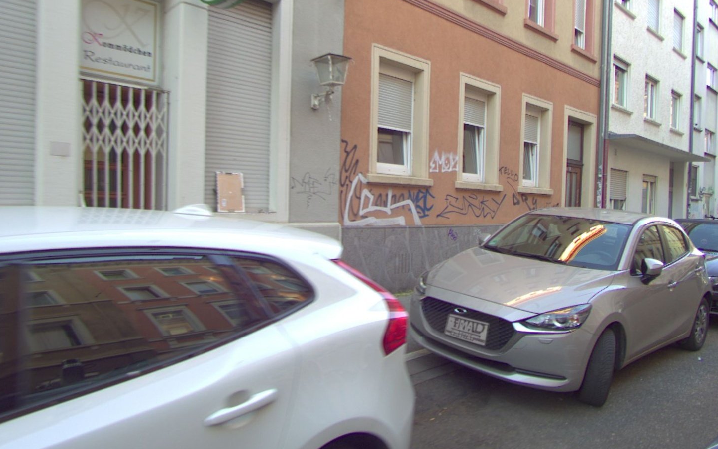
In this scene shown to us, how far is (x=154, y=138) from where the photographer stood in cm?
524

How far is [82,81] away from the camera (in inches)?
184

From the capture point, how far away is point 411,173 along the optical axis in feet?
25.9

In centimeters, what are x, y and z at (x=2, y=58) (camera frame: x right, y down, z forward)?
(-319, -143, 412)

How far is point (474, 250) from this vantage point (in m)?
5.06

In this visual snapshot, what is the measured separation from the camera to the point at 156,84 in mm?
5378

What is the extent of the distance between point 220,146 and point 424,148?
12.0ft

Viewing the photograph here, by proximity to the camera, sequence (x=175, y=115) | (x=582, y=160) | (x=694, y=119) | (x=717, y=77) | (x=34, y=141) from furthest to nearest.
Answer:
(x=717, y=77)
(x=694, y=119)
(x=582, y=160)
(x=175, y=115)
(x=34, y=141)

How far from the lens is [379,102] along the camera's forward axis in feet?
25.1

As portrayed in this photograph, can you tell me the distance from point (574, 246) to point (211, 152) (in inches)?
171

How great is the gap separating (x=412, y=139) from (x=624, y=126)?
357 inches

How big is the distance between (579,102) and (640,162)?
4689 millimetres

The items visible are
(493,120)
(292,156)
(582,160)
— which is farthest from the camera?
(582,160)

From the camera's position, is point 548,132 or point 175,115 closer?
point 175,115

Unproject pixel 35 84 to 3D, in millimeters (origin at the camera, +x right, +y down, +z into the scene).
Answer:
(-3001, -1248, 4306)

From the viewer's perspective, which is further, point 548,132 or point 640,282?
point 548,132

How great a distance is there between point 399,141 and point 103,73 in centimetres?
491

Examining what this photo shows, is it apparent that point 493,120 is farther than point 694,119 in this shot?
No

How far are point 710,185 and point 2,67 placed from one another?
25156 mm

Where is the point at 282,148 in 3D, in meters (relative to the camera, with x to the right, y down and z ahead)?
(-0.98, -0.93, 6.16)

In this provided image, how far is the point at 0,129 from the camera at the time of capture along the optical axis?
4.17 metres

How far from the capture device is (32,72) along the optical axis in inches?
168

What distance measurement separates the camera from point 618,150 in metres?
14.2
